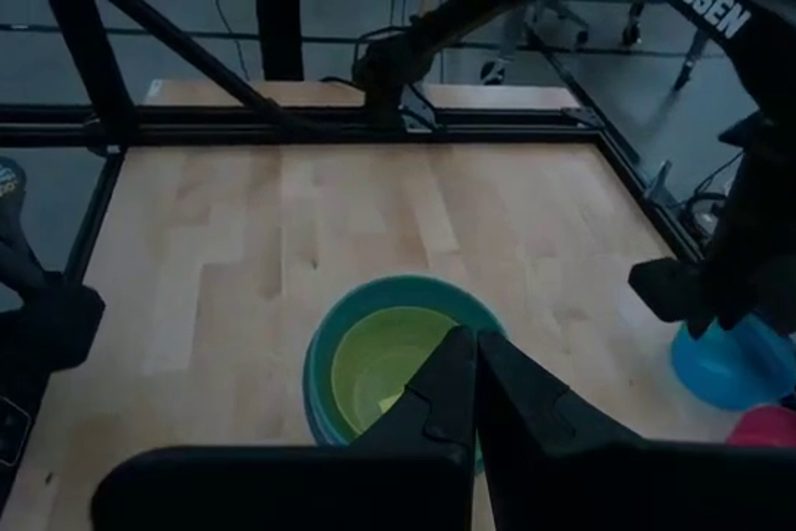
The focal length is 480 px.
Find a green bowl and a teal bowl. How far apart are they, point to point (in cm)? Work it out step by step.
Green bowl: at (389, 322), depth ≈ 37.5 cm
Teal bowl: at (409, 289), depth ≈ 38.4 cm
Gap in the image plane ≈ 2.9 cm
Depth gap = 38.4 - 37.5 = 0.9 cm
Total distance = sqrt(gap in the image plane^2 + depth gap^2) = sqrt(2.9^2 + 0.9^2) = 3.0 cm
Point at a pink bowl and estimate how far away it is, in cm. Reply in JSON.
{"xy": [776, 427], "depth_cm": 46.5}
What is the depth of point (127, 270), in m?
0.524
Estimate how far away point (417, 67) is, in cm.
64.2
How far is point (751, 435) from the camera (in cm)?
47.4
